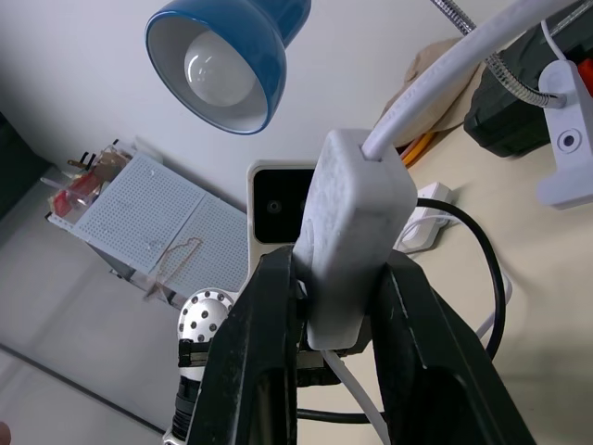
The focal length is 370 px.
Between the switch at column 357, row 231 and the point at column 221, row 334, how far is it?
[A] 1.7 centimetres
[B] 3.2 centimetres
B
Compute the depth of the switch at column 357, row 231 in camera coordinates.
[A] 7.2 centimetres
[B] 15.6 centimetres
A
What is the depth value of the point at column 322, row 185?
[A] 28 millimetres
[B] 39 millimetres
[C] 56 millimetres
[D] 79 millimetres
D
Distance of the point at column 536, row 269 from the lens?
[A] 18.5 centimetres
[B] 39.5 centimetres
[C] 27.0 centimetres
C
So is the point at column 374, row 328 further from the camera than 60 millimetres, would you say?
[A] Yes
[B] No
A
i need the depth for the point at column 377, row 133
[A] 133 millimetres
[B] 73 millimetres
B
